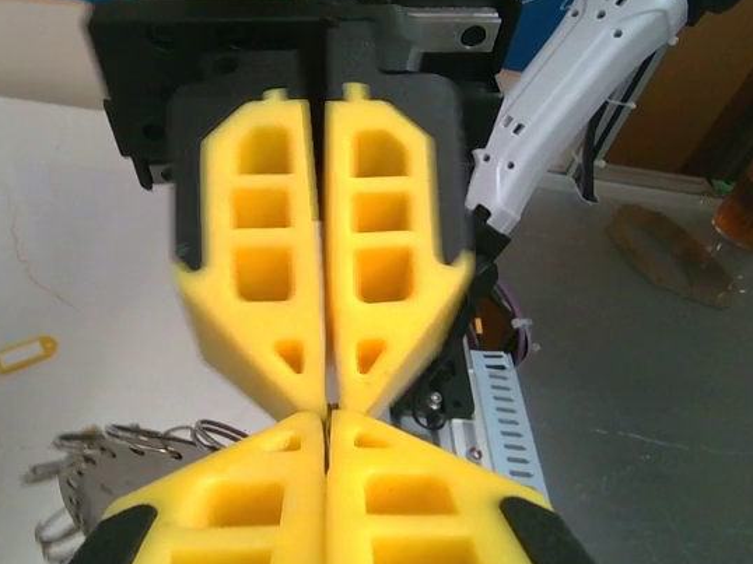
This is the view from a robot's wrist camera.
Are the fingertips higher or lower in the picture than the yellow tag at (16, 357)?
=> lower
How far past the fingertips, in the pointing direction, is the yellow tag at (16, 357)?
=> 27.7 cm
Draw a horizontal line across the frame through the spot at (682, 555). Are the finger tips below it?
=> no
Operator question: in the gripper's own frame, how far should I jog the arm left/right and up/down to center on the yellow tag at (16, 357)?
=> 24.3 cm to the left, 19.9 cm down
